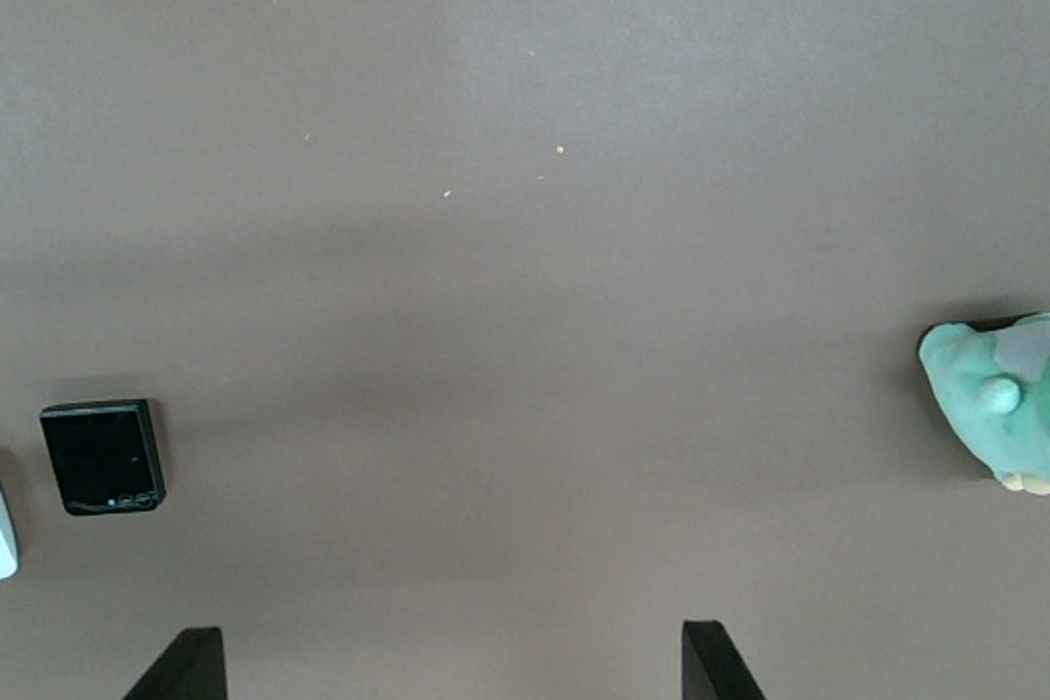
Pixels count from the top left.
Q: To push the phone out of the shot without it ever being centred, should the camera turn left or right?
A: right
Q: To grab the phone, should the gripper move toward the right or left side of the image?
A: left
